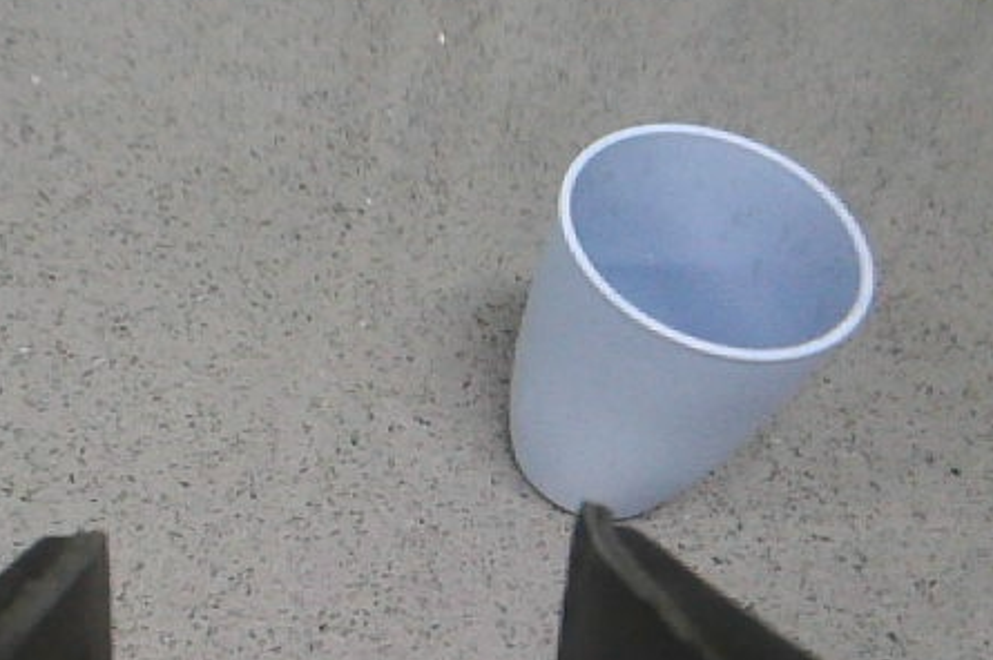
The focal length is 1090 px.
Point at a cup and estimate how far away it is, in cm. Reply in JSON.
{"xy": [704, 270], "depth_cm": 32.4}
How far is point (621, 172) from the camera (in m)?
0.30
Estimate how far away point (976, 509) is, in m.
0.36
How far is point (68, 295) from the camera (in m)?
0.37
